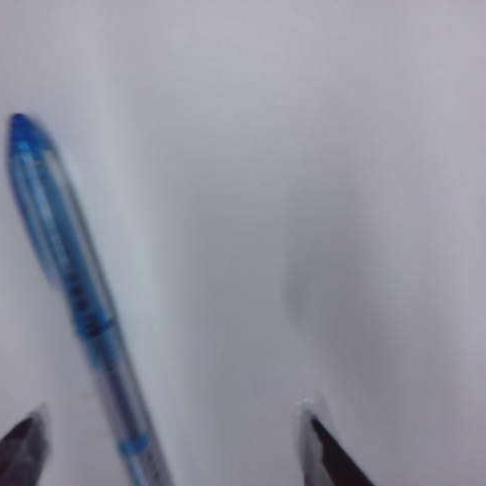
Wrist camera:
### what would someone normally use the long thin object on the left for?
it's normally used for writing or drawing.

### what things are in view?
a pen, two gripper tips, a pale surface

### need to line the fingers up with the pen near [74, 294], which way, left or right? Use a full sentence.
The lateral correction needed for the pen near [74, 294] is to the left.

### What distance is the pen near [74, 294] from the camera at? [centimeters] Use a full sentence.
The camera is separated from the pen near [74, 294] by 14.0 centimetres.

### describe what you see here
a blue, partly see-through pen lies at a slant on the left side of a plain pale surface. two dark gripper tips poke in at the bottom edge, and there's a soft shadow over toward the right. the whole picture is a bit blurry.

